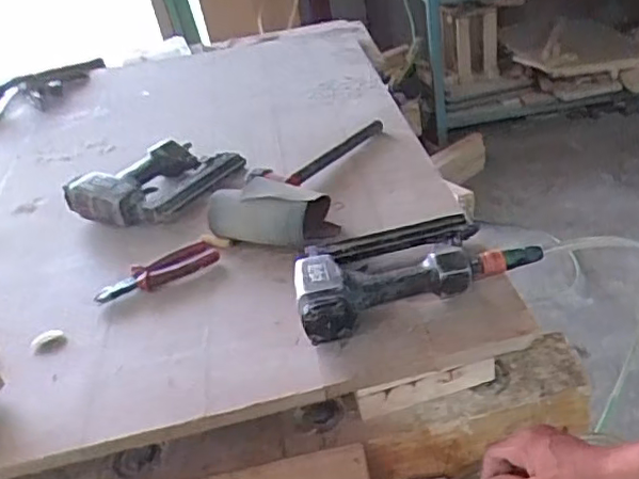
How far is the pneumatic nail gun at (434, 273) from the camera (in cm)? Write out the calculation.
Edge pixels: (296, 308), (542, 248)
Physical size: about 30.4 cm
Apparent size = sqrt((542 - 296)^2 + (308 - 248)^2) = 253 px
Focal length: about 630 px
Distance = focal length * physical size / apparent size = 630 * 30.4 / 253 = 75.7 cm
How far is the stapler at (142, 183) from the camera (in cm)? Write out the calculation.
Edge pixels: (80, 217), (234, 152)
Physical size: about 26.5 cm
Apparent size = sqrt((234 - 80)^2 + (217 - 152)^2) = 167 px
Distance = focal length * physical size / apparent size = 630 * 26.5 / 167 = 100.0 cm
